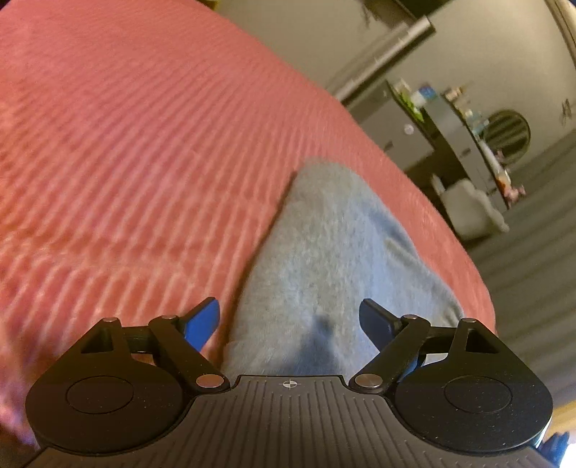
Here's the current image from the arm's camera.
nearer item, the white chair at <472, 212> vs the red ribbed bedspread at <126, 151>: the red ribbed bedspread
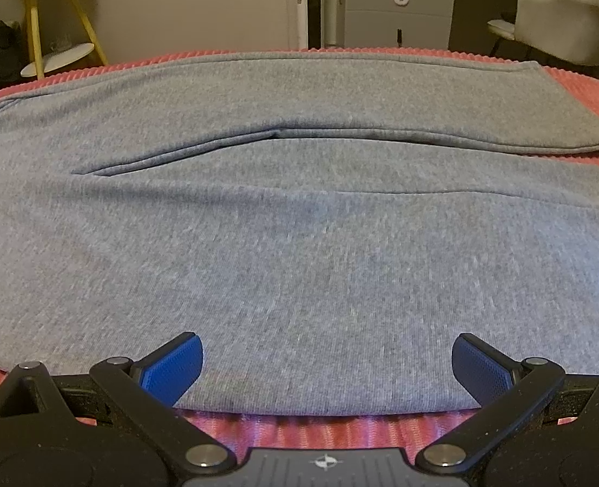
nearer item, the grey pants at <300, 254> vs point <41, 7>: the grey pants at <300, 254>
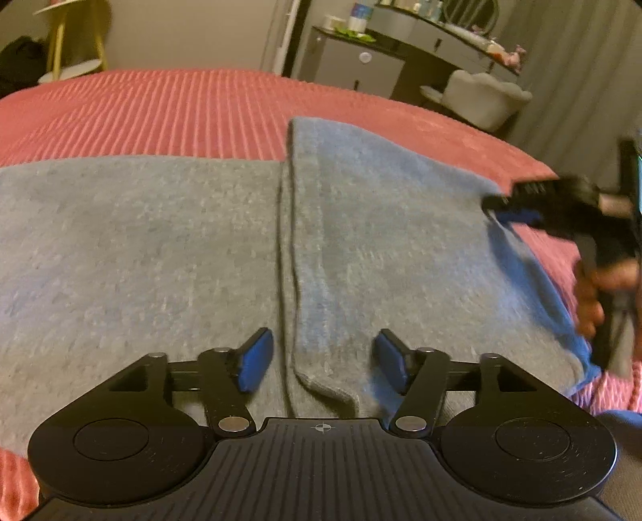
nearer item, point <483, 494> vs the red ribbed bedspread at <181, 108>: point <483, 494>
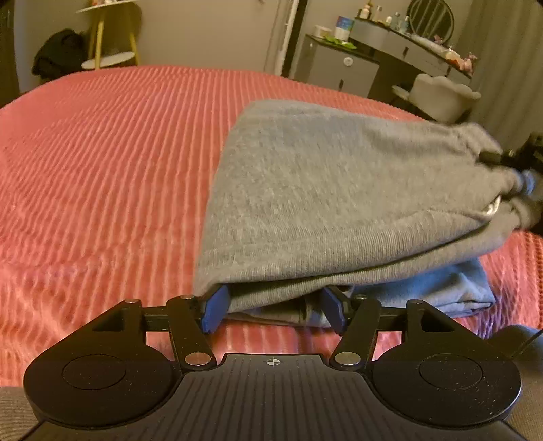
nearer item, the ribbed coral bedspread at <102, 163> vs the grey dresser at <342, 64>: the ribbed coral bedspread
